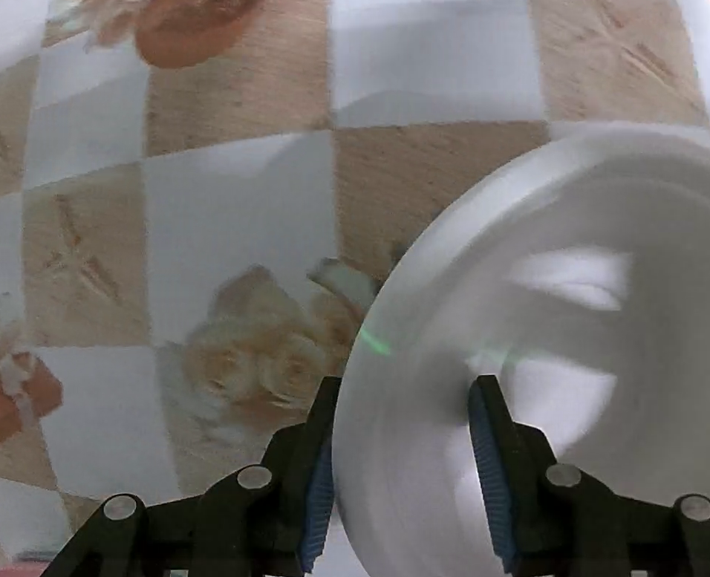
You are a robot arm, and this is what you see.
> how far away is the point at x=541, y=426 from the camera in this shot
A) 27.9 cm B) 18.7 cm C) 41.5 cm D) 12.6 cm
D) 12.6 cm
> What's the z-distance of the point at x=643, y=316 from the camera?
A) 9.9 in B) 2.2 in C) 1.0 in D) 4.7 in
D) 4.7 in
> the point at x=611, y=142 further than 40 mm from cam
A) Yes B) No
A) Yes
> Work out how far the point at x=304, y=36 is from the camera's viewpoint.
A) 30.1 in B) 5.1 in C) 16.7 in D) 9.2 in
B) 5.1 in
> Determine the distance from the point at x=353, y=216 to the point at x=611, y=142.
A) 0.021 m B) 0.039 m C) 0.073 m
C) 0.073 m
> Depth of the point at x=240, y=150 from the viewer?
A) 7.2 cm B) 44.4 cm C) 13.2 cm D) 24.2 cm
C) 13.2 cm
